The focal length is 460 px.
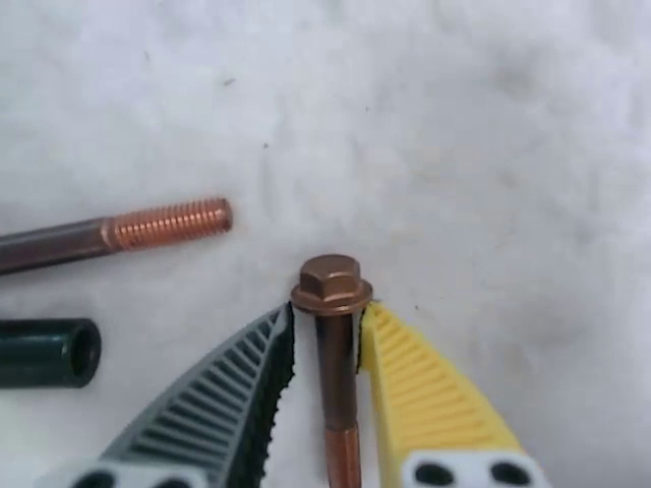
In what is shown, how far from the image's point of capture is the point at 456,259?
12.7cm

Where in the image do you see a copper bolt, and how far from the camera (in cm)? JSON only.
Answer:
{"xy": [331, 288], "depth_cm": 11.2}

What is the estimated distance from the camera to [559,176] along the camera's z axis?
0.401 ft

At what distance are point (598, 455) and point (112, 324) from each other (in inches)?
5.88

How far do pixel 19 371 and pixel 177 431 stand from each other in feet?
0.214

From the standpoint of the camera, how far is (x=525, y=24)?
11.5cm

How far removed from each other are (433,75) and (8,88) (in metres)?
0.111

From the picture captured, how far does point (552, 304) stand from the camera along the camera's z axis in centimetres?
12.9

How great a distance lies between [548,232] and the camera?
0.125 metres

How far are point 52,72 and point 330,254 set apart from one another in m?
0.087

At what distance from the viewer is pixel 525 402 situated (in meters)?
0.135

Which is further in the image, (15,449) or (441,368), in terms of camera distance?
(15,449)

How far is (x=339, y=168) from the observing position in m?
0.123

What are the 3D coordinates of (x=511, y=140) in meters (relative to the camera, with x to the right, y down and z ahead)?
(0.048, -0.028, 0.120)

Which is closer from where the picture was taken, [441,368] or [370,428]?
[441,368]

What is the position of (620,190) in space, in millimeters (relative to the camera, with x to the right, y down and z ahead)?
(78, -15, 123)

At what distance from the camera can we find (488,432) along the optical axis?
82 mm

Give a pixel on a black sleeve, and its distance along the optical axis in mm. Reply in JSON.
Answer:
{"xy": [46, 352], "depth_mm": 119}
